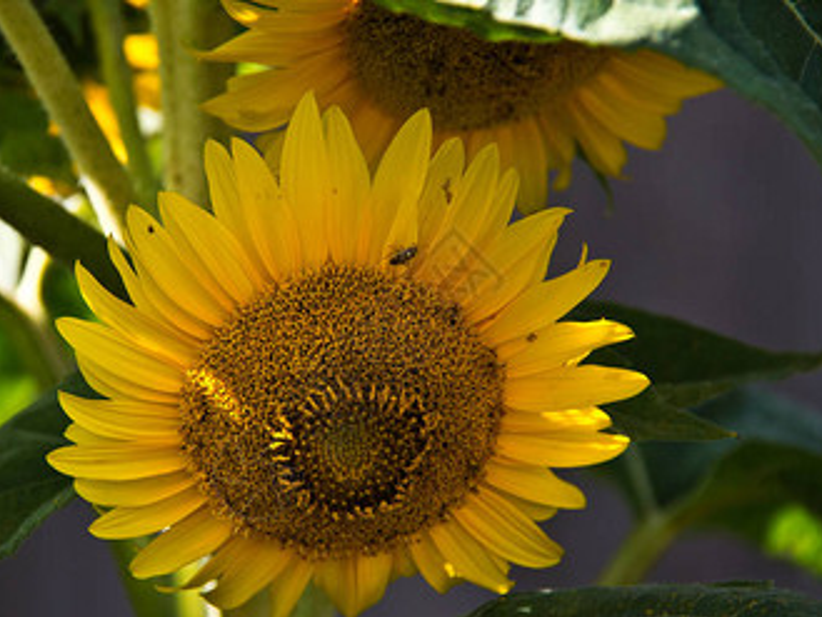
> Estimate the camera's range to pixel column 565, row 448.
26.3 inches
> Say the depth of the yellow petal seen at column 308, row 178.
25.8 inches
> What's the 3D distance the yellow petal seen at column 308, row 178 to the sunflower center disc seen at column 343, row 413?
3.0 inches
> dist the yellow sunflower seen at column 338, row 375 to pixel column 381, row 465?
1.3 inches
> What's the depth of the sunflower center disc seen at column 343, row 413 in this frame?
26.3 inches
